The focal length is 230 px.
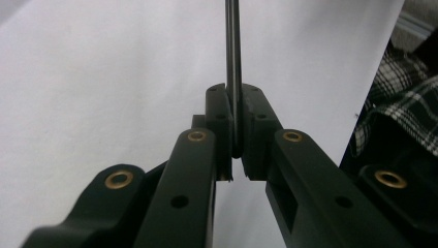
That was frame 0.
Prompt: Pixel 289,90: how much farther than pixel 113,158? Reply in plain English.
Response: My estimate is 0.026 m.

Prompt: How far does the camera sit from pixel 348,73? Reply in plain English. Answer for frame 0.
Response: Pixel 348,73 sits about 0.179 m away.

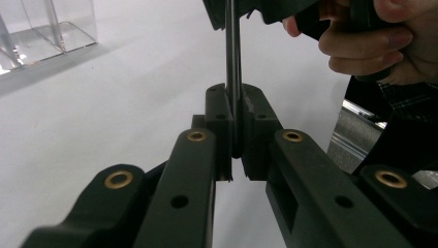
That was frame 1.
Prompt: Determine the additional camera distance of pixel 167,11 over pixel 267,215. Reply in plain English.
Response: 0.187 m.

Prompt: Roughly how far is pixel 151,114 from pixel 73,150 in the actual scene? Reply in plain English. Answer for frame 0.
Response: Roughly 0.053 m in a straight line.

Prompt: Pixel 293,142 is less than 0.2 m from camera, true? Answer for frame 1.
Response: Yes.

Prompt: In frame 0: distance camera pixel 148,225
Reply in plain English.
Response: Roughly 0.045 m from the viewpoint.

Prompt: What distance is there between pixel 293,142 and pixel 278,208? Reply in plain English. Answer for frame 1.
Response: It comes to 0.023 m.

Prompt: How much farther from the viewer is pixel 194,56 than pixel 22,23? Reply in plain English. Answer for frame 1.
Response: Around 0.114 m deeper.

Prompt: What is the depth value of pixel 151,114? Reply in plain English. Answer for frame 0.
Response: Pixel 151,114 sits about 0.155 m away.

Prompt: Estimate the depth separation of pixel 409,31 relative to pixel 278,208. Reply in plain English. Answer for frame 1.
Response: 0.083 m, approximately.

